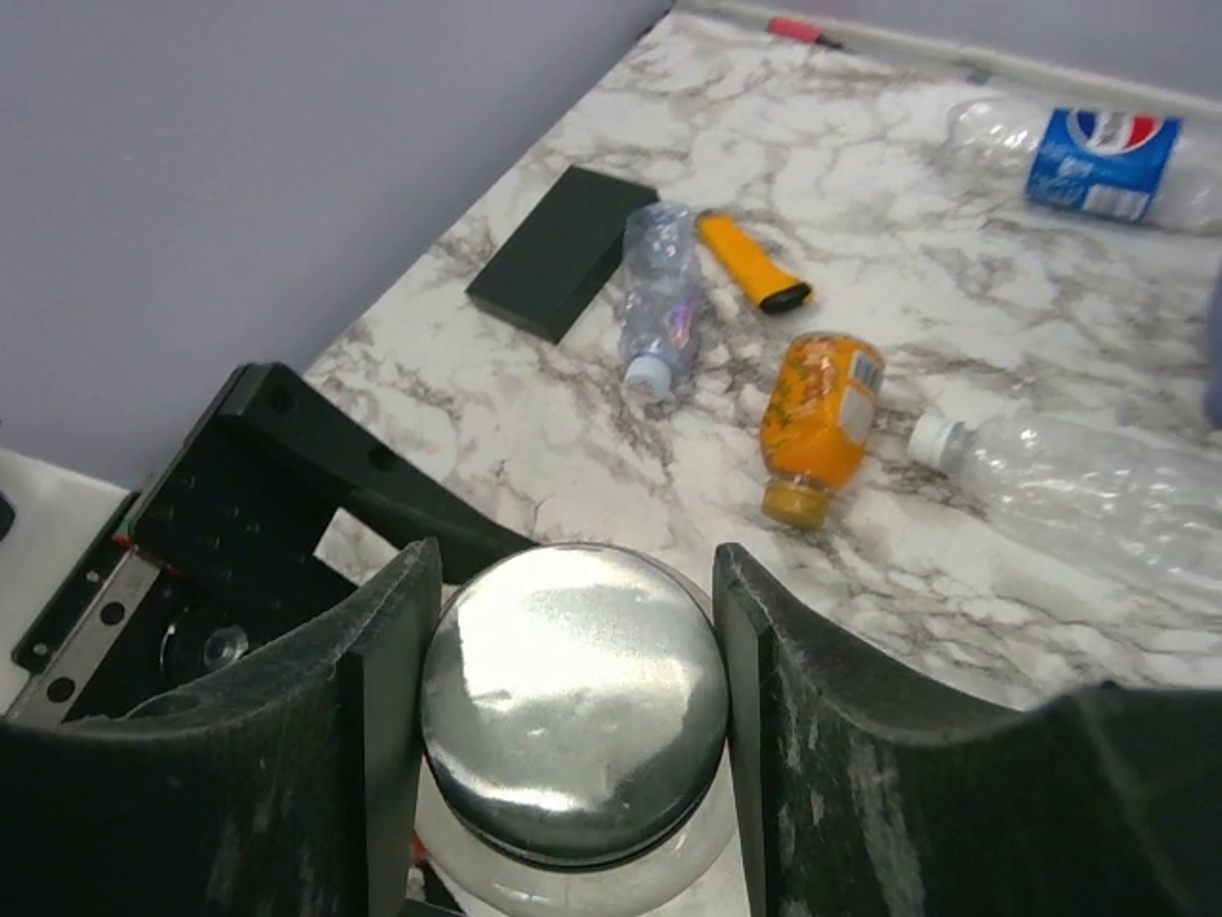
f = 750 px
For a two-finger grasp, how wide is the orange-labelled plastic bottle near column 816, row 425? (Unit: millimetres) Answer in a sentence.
The real width of the orange-labelled plastic bottle near column 816, row 425 is roughly 64 millimetres.
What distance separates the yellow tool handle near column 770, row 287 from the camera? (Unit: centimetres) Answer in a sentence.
The distance between the lens and the yellow tool handle near column 770, row 287 is 54.6 centimetres.
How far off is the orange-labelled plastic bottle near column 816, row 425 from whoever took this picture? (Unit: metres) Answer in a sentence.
The camera is separated from the orange-labelled plastic bottle near column 816, row 425 by 0.448 metres.
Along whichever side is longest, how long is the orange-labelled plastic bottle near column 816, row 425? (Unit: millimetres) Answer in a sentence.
In real life, the orange-labelled plastic bottle near column 816, row 425 is about 120 millimetres long.
